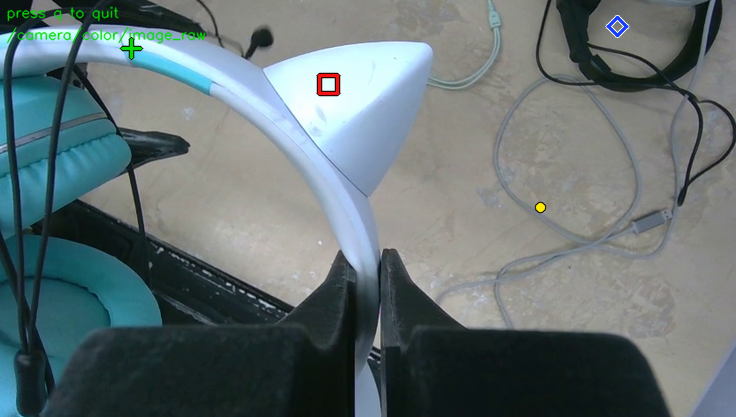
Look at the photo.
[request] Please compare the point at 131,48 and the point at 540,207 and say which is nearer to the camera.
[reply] the point at 131,48
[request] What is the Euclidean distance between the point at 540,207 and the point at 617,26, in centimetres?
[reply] about 23.6 centimeters
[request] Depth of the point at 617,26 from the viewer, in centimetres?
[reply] about 46.0 centimeters
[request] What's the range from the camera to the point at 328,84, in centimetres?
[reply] about 10.9 centimeters
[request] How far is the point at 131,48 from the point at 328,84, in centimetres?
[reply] about 5.2 centimeters
